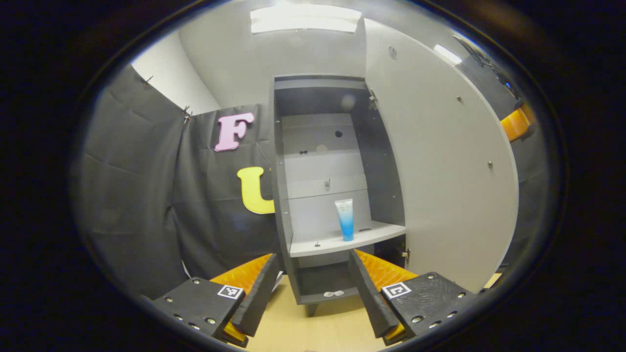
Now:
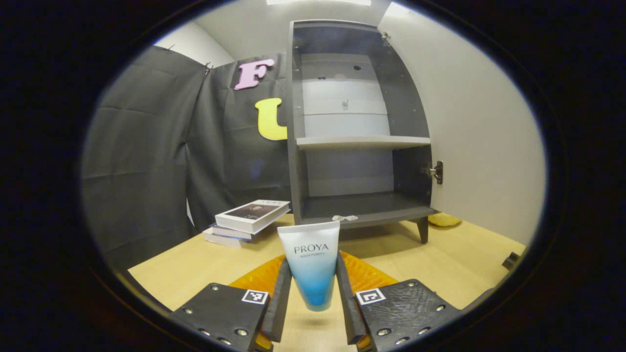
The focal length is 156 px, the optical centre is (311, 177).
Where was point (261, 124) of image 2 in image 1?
[245, 196]
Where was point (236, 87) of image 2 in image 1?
[217, 148]
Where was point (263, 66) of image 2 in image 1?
[242, 122]
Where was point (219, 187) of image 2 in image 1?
[211, 253]
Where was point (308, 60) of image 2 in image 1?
[289, 127]
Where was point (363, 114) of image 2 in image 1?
[345, 192]
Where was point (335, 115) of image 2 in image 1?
[318, 196]
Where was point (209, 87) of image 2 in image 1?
[189, 142]
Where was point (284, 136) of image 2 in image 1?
[271, 209]
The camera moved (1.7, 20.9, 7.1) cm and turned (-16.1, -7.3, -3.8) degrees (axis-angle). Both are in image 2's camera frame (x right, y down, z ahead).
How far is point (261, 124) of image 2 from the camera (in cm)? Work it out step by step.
In image 1: (245, 196)
Lens distortion: too large to triangulate
Depth ≈ 85.8 cm
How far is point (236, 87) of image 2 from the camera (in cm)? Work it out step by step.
In image 1: (217, 148)
Lens distortion: too large to triangulate
Depth ≈ 88.1 cm
